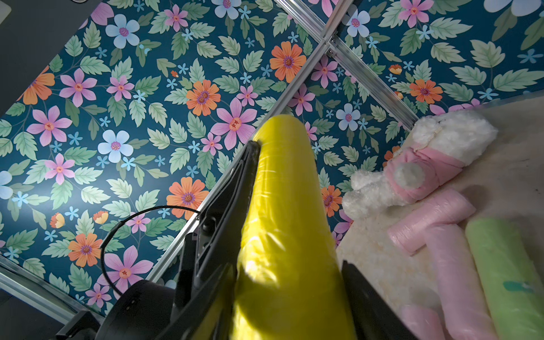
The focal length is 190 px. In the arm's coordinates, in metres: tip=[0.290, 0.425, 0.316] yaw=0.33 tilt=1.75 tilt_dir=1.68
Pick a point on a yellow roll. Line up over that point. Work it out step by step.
Yellow roll: pixel (289, 294)
Spot straight below the gripper: (282, 274)
Error right in the picture ≈ 0.010 m
Error up in the picture ≈ -0.024 m
Picture right, in the arm's axes = (cos(yaw), sin(yaw)) = (cos(0.33), sin(0.33)) = (0.946, 0.324)
Picture up, in the arm's axes = (-sin(yaw), cos(yaw)) = (-0.324, 0.946)
Move = error right × picture right + error up × picture up = 0.010 × (0.946, 0.324) + (-0.024) × (-0.324, 0.946) = (0.017, -0.019) m
Target = tip + move = (0.290, 0.425) + (0.017, -0.019) = (0.307, 0.406) m
Distance to move = √(0.017² + (-0.019)²) = 0.025 m
Lined up already (within 0.02 m)? 0.025 ≥ 0.02, so no
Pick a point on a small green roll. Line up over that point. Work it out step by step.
Small green roll: pixel (507, 272)
Spot straight below the gripper: (282, 274)
Error right in the picture ≈ 0.098 m
Error up in the picture ≈ 0.107 m
Picture right, in the arm's axes = (cos(yaw), sin(yaw)) = (cos(0.33), sin(0.33)) = (0.946, 0.324)
Picture up, in the arm's axes = (-sin(yaw), cos(yaw)) = (-0.324, 0.946)
Move = error right × picture right + error up × picture up = 0.098 × (0.946, 0.324) + 0.107 × (-0.324, 0.946) = (0.058, 0.133) m
Target = tip + move = (0.290, 0.425) + (0.058, 0.133) = (0.348, 0.558) m
Distance to move = √(0.058² + 0.133²) = 0.145 m
Lined up already (within 0.02 m)? 0.145 ≥ 0.02, so no
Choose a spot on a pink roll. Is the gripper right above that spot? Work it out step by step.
Pink roll: pixel (446, 208)
Spot straight below the gripper: (282, 274)
Error right in the picture ≈ 0.132 m
Error up in the picture ≈ 0.223 m
Picture right, in the arm's axes = (cos(yaw), sin(yaw)) = (cos(0.33), sin(0.33)) = (0.946, 0.324)
Picture up, in the arm's axes = (-sin(yaw), cos(yaw)) = (-0.324, 0.946)
Move = error right × picture right + error up × picture up = 0.132 × (0.946, 0.324) + 0.223 × (-0.324, 0.946) = (0.053, 0.254) m
Target = tip + move = (0.290, 0.425) + (0.053, 0.254) = (0.343, 0.679) m
Distance to move = √(0.053² + 0.254²) = 0.259 m
Lined up (within 0.02 m)? 0.259 ≥ 0.02, so no
